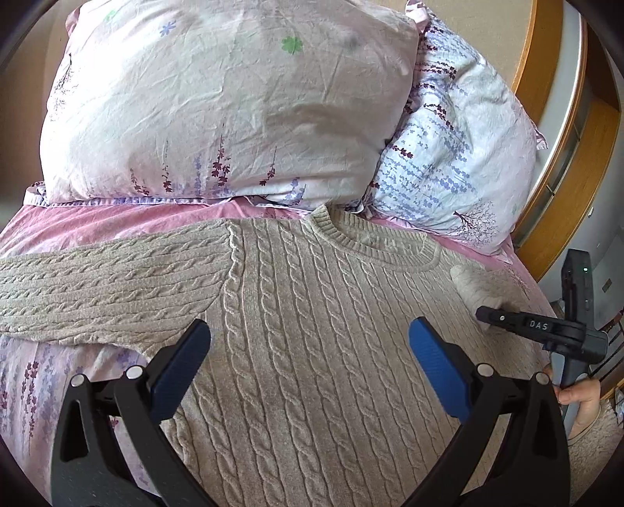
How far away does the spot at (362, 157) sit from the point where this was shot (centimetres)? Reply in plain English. About 28.8 centimetres.
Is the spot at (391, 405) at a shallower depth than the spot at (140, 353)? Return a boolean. False
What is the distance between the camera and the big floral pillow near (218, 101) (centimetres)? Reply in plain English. I'd estimate 18.0 centimetres.
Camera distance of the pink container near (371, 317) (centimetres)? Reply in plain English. No pink container in view, so I can't say.
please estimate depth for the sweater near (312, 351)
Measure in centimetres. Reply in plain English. About 17.0 centimetres from the camera.
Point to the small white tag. I don't see the small white tag anywhere in the frame.
